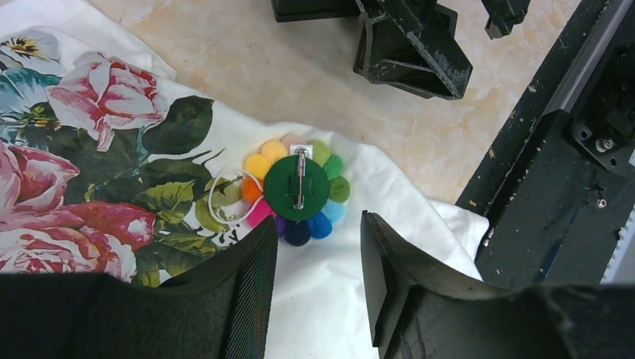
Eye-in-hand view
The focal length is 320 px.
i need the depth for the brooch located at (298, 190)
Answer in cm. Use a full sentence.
The brooch located at (298, 190) appears at a camera distance of 20.9 cm.
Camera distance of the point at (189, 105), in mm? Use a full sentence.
In this image, the depth of the point at (189, 105) is roughly 185 mm.
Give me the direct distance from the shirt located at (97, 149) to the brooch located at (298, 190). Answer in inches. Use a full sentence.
The distance of the shirt located at (97, 149) from the brooch located at (298, 190) is about 4.4 in.
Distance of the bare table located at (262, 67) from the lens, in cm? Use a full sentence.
Along the camera's viewing axis, the bare table located at (262, 67) is 23.3 cm out.
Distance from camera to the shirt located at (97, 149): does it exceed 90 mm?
Yes
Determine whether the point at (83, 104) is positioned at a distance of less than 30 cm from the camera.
Yes
